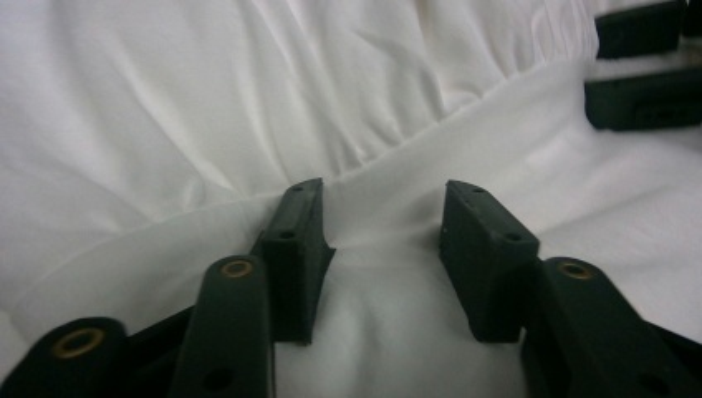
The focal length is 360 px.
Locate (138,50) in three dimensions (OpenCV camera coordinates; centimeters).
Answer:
(-8.6, -6.0, 14.5)

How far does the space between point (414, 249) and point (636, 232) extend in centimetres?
9.5

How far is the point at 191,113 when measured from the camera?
0.134 meters

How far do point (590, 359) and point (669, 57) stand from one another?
21.3cm

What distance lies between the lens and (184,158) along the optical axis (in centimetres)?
12.5

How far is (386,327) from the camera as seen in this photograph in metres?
0.095

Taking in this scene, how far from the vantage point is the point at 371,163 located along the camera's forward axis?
143mm

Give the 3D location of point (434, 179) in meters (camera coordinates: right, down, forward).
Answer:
(0.034, -0.007, 0.145)

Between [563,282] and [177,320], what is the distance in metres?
0.075

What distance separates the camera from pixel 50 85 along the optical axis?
13.5 centimetres

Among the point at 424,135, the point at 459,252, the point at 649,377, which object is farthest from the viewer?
the point at 424,135

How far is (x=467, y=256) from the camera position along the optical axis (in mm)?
91

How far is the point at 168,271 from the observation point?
10.2cm

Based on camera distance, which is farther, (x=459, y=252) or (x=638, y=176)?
(x=638, y=176)

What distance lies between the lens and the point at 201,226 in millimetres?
112

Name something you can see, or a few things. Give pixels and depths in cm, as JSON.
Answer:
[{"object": "cloth", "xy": [207, 100], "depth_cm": 13.8}]

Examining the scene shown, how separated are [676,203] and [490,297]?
12.7 centimetres

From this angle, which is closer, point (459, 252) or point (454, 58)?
point (459, 252)
